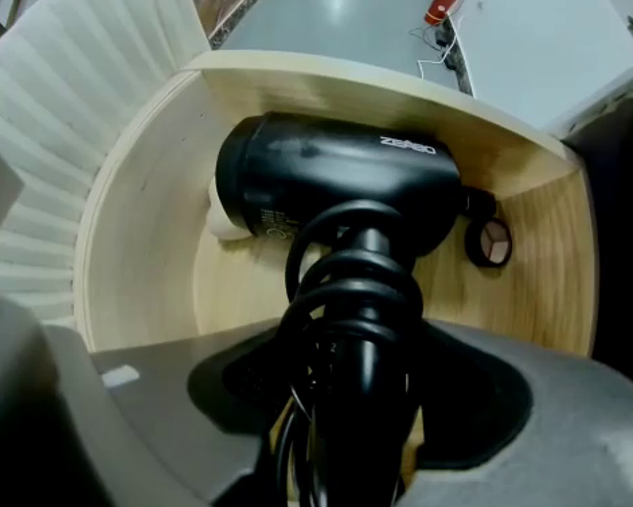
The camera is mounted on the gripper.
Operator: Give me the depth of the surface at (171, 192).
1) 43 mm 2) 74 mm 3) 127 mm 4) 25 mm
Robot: 3
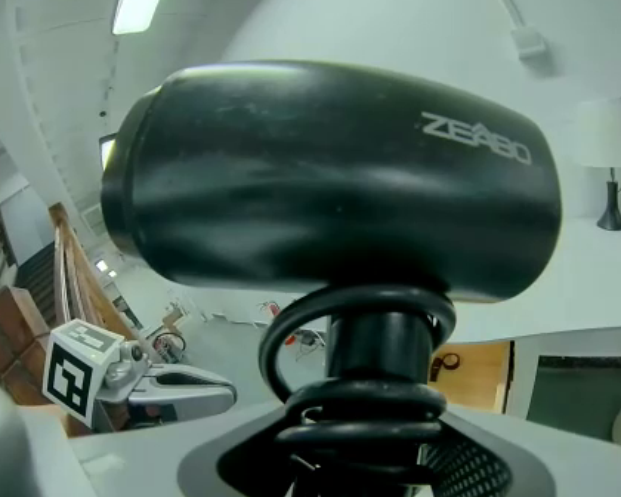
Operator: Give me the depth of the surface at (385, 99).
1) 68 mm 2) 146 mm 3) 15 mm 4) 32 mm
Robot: 1
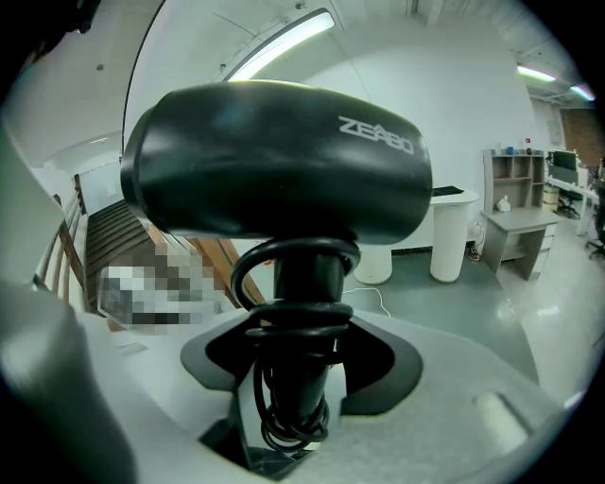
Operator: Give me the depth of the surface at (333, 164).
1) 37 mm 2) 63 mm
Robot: 2
